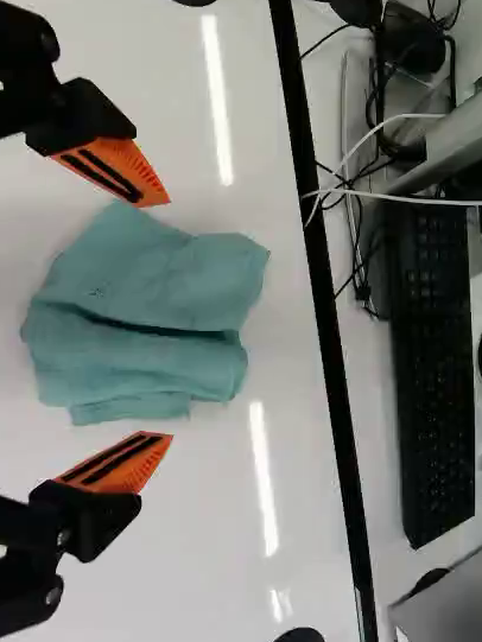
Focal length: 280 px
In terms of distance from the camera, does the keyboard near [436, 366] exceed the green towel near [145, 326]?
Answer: yes
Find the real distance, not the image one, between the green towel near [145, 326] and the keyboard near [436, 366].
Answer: 355 mm
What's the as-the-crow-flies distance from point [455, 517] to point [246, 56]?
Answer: 640 mm
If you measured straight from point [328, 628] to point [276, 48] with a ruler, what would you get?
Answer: 725 mm
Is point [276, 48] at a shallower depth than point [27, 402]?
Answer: no
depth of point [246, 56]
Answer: 319 mm
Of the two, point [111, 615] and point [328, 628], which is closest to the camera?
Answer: point [111, 615]
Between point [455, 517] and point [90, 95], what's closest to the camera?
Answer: point [90, 95]
